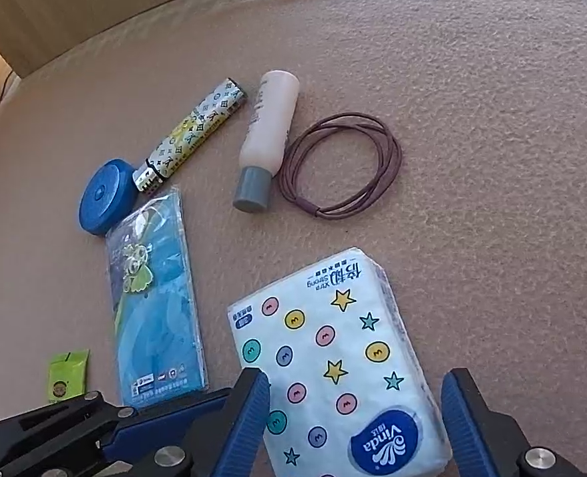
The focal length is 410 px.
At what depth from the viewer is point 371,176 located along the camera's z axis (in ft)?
0.552

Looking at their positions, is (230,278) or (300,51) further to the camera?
(300,51)

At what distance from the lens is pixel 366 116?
17.7 cm

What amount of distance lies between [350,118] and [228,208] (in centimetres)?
7.2

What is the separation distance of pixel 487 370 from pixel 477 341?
0.011 meters

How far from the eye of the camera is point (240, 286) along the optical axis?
0.179m

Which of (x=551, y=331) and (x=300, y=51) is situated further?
(x=300, y=51)

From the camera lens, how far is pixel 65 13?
1.332ft

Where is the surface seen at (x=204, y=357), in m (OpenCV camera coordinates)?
(-0.040, 0.051, 0.173)

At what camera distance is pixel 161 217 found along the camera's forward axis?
0.692 ft

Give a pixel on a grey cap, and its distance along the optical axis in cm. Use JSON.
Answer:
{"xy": [254, 190], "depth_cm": 17.7}

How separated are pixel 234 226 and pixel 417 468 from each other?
0.133 meters

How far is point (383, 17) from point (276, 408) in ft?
0.668

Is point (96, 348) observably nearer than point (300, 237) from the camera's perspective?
No

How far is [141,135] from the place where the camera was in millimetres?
267

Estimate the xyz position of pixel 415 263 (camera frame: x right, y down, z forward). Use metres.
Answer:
(0.044, 0.009, 0.146)

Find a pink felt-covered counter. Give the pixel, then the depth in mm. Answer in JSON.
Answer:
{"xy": [552, 129], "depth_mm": 138}

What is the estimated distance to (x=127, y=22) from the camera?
1.288 ft

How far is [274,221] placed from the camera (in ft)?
0.600
